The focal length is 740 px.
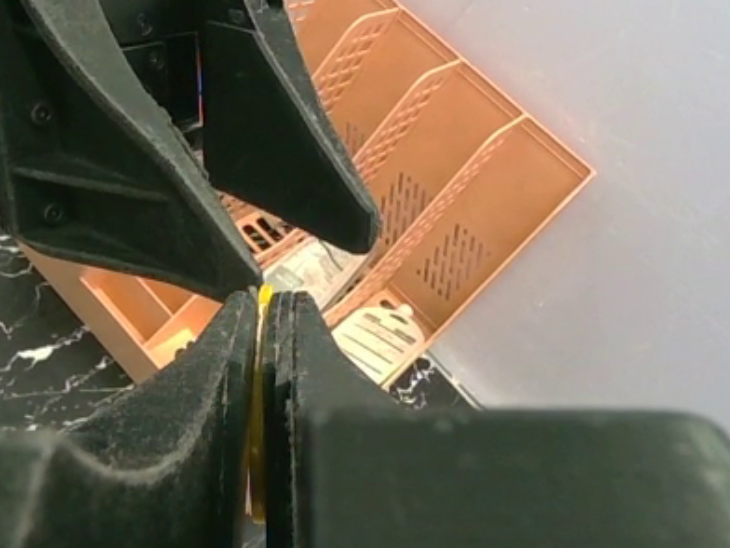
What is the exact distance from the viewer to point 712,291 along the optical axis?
66.9 cm

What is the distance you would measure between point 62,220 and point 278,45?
82 mm

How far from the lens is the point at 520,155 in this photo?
69.3 cm

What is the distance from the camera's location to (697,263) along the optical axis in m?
0.668

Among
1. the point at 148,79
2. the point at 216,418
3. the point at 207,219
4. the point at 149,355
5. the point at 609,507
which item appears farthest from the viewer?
the point at 149,355

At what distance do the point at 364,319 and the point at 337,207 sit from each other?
56.1cm

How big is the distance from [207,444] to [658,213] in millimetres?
662

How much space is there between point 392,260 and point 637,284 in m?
0.230

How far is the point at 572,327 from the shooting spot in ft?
2.473

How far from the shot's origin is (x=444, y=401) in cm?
79.2

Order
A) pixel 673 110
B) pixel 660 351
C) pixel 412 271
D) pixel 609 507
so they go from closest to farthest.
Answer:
pixel 609 507, pixel 673 110, pixel 660 351, pixel 412 271

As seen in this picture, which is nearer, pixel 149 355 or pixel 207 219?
pixel 207 219

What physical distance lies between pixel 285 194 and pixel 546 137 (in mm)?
498

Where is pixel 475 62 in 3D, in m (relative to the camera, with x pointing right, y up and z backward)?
(0.108, 0.207, -0.716)

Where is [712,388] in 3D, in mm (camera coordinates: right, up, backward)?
(314, -103, -698)

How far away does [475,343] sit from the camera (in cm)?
82.2

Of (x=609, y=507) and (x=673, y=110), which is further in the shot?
(x=673, y=110)

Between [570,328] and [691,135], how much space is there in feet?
0.727

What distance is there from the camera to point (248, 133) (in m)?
0.227

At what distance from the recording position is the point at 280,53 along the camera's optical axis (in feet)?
0.698

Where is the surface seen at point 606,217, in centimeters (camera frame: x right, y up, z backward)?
(22.3, 5.4, -69.9)

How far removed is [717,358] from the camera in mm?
686

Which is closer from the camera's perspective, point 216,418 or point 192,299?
point 216,418
